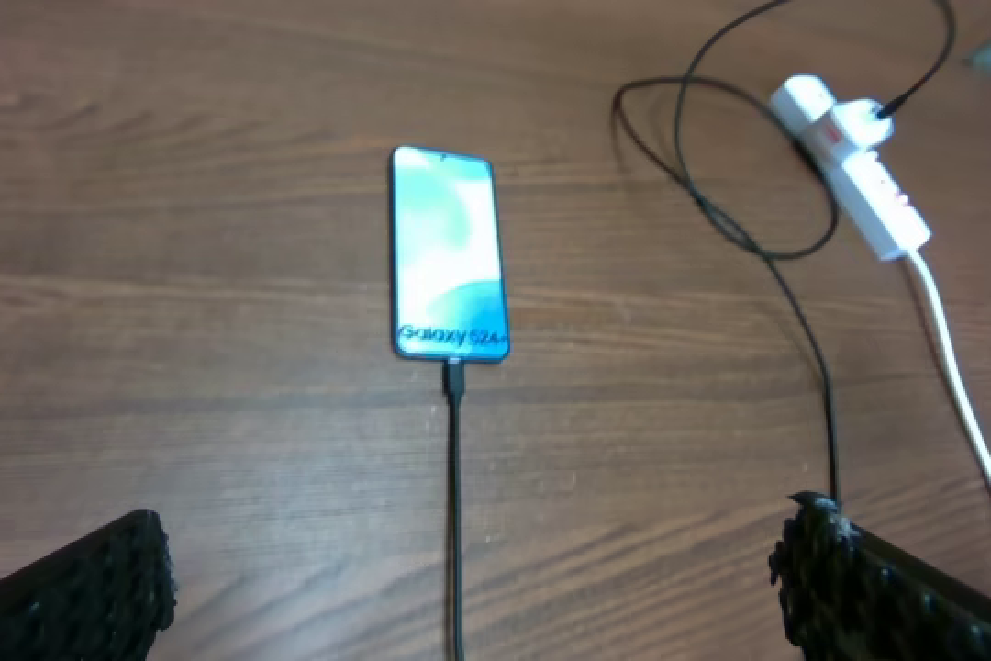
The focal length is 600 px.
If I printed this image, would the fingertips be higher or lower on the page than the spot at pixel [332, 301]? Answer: Lower
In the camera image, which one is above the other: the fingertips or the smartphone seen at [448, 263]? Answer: The smartphone seen at [448, 263]
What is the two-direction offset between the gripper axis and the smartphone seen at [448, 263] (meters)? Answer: Left: 0.005 meters, down: 0.061 meters
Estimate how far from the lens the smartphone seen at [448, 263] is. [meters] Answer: 0.395 meters
